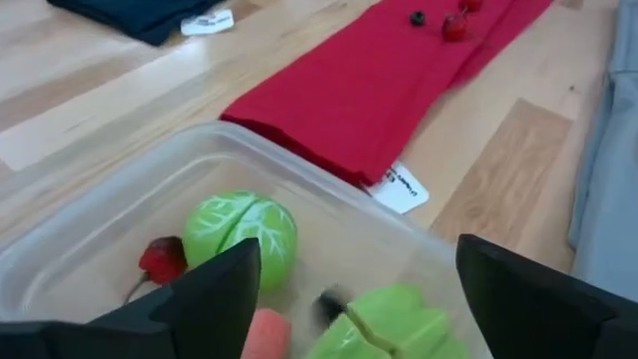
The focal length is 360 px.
- What depth would a depth sensor at the camera report for the red strawberry near (162, 259)?
- 6.6 inches, roughly.
- Which would the camera see as farther away: the surface at (426, 24) or the surface at (392, 237)?
- That would be the surface at (426, 24).
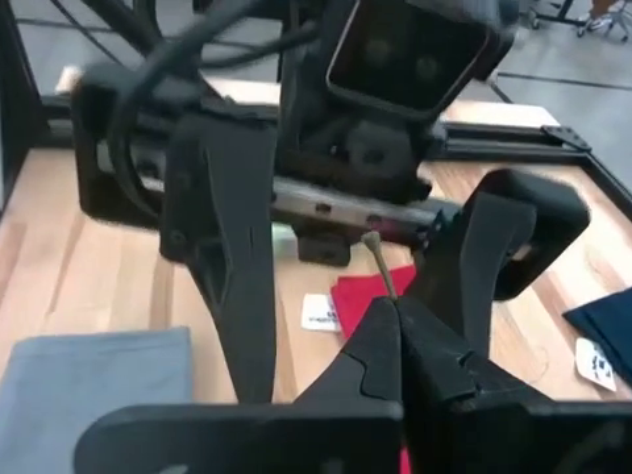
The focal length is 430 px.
- What depth would a depth sensor at the camera report for the surface at (475, 210)?
- 5.6 inches, roughly.
- Which would the camera see as farther away: the surface at (473, 55) or the surface at (270, 96)?
- That would be the surface at (270, 96).
